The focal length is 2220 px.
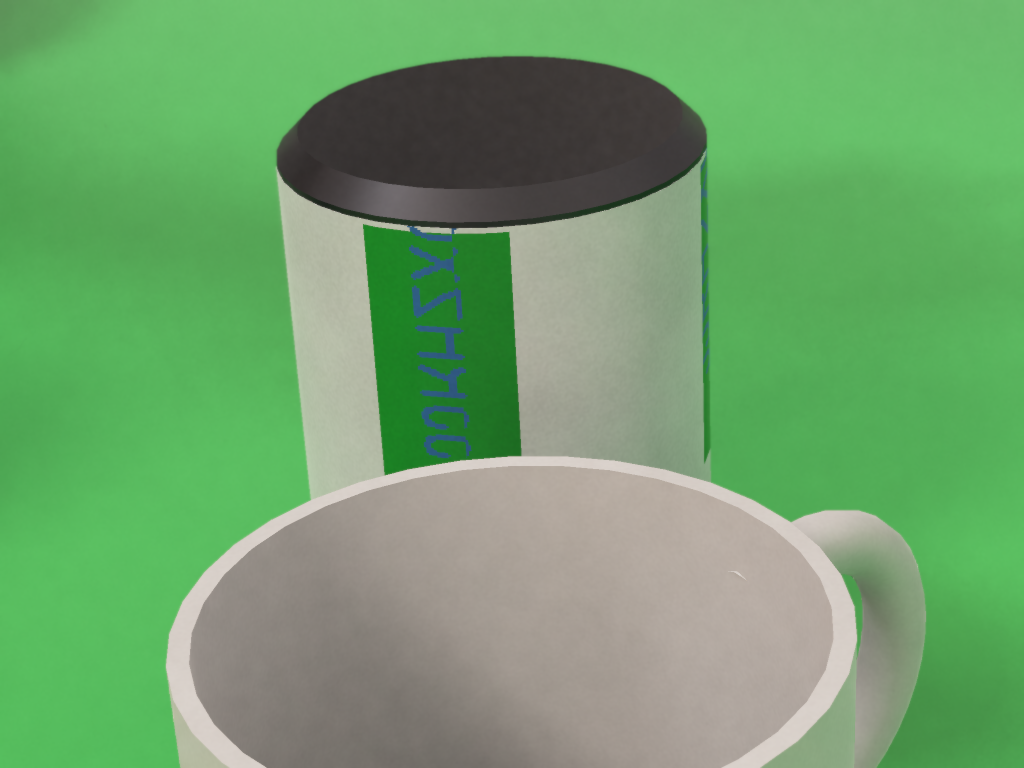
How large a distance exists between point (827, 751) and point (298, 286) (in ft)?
0.460

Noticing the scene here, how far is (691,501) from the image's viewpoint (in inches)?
12.79

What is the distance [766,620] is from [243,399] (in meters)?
0.237

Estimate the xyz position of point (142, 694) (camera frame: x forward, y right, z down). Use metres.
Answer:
(0.423, -0.071, 0.059)

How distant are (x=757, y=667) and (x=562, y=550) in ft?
0.115

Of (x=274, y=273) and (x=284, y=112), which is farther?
(x=284, y=112)

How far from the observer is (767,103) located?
27.62 inches

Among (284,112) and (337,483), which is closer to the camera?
(337,483)

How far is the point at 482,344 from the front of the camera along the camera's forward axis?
357 millimetres

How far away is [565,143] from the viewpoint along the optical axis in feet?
1.200

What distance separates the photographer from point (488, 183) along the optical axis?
0.351 meters

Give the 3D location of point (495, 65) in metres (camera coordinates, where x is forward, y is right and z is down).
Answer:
(0.404, -0.003, -0.058)

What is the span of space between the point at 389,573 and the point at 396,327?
45 mm

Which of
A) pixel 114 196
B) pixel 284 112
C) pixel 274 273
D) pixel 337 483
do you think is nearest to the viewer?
pixel 337 483

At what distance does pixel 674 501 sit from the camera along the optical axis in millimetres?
327

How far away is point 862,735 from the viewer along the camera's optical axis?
1.157 ft

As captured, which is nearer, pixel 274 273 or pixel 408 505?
pixel 408 505

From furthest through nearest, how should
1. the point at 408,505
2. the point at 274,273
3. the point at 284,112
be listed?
the point at 284,112 → the point at 274,273 → the point at 408,505

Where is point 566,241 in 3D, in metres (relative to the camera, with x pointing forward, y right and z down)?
(0.351, 0.009, -0.023)

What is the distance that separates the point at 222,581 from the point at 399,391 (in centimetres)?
6.6

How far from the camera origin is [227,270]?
1.981 feet

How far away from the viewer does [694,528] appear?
0.327 m

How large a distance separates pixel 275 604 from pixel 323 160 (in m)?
0.081
